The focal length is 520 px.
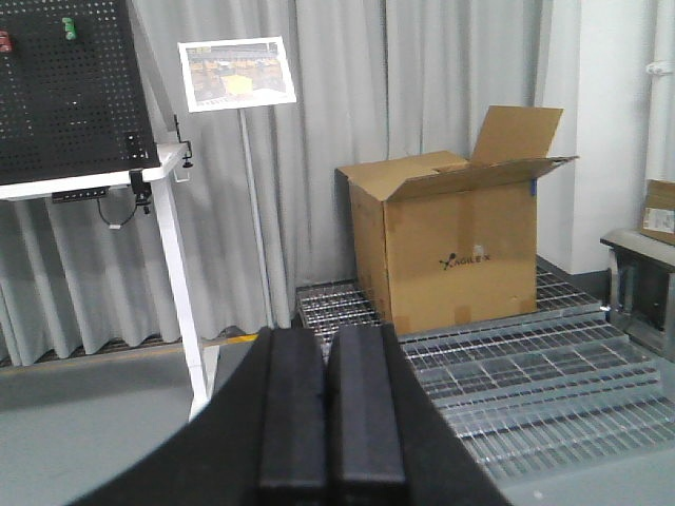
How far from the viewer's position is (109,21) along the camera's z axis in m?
1.207

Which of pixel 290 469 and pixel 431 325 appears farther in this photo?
pixel 431 325

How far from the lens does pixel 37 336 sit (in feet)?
6.891

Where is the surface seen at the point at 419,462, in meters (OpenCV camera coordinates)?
(0.013, 0.033, 0.074)

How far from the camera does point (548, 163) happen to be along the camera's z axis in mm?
1461

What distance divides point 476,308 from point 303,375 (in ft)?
5.505

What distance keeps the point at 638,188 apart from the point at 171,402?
2005 mm

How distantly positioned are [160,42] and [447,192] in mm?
1143

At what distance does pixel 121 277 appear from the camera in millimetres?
2064

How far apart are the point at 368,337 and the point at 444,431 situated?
2.8cm

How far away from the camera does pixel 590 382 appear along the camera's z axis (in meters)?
1.537

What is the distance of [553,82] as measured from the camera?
210.5cm

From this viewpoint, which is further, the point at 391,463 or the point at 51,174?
the point at 51,174

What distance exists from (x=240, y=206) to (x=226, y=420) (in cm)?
200.9

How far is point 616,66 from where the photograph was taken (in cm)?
203.0

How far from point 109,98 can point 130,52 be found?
120 millimetres

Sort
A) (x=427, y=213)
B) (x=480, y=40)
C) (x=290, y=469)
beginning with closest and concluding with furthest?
(x=290, y=469)
(x=427, y=213)
(x=480, y=40)

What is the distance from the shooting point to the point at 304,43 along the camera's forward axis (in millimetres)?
1998

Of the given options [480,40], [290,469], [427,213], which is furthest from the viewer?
[480,40]

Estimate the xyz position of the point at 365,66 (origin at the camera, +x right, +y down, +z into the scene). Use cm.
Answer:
(15.4, -64.4, 206.7)

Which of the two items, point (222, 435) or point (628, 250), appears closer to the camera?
point (222, 435)

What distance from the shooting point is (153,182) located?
4.968ft

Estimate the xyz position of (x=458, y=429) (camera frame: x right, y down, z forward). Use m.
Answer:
(0.352, 0.534, 1.402)
